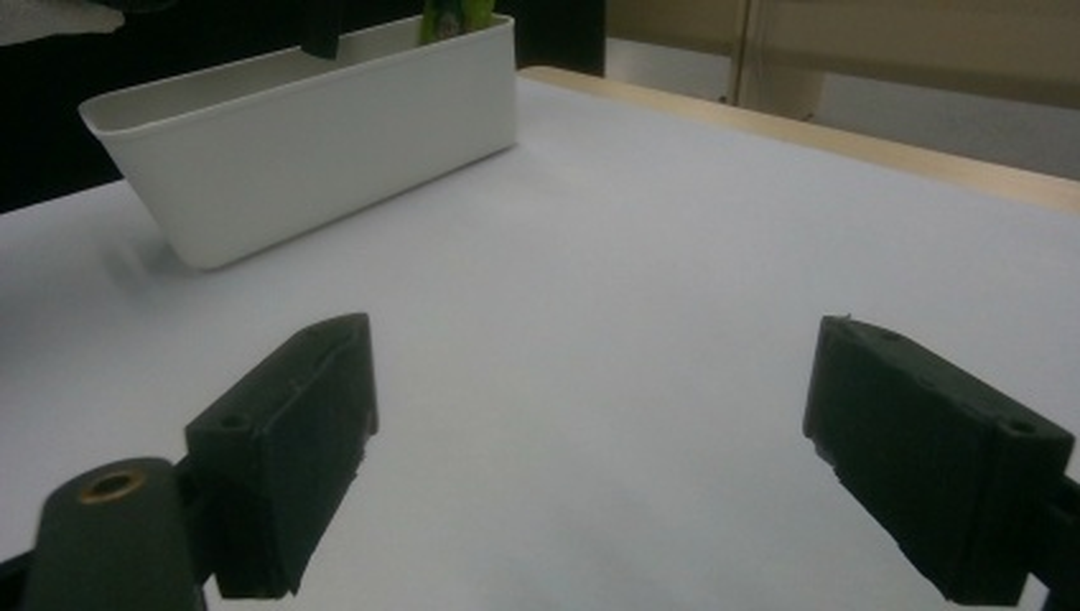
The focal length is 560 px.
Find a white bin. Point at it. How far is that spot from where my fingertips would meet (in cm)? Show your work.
Where the fingertips would meet: pixel (583, 337), depth ≈ 11.2 cm
White bin: pixel (317, 141), depth ≈ 34.5 cm
Forward = object depth - fingertip depth = 34.5 - 11.2 = 23.3 cm
Right of the fingertips ≈ -14.8 cm
Down from the fingertips ≈ -10.9 cm
Distance = √(forward² + right² + down²) = √(23.3² + (-14.8)² + (-10.9)²) = 29.7 cm
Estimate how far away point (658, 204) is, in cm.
36.5
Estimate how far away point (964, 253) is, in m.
0.29
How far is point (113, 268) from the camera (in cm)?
36.5
